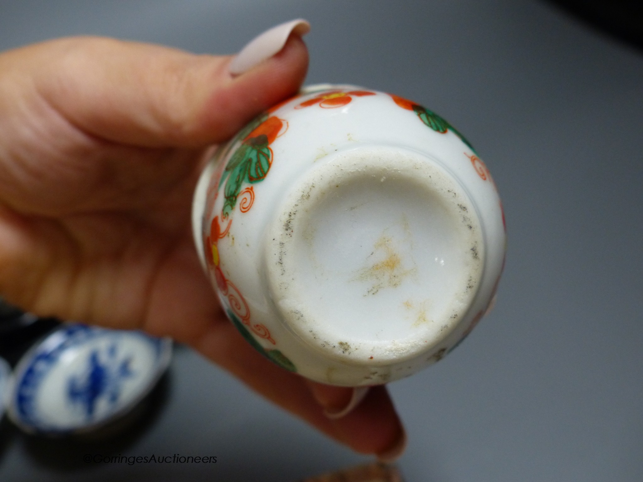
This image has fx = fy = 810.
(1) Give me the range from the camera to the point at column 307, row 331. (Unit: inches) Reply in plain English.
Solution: The point at column 307, row 331 appears at a camera distance of 5.9 in.
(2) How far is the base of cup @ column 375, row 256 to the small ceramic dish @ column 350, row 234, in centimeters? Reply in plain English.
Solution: The actual distance between the base of cup @ column 375, row 256 and the small ceramic dish @ column 350, row 234 is close to 0.6 cm.
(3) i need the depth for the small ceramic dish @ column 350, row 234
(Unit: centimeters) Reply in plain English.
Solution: The small ceramic dish @ column 350, row 234 sits 15.3 cm from the camera.
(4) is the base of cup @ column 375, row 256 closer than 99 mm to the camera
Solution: Nope.
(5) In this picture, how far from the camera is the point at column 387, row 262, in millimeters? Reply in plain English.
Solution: From where the picture was taken, the point at column 387, row 262 is about 154 mm away.
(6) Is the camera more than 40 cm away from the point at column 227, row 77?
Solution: Nope.
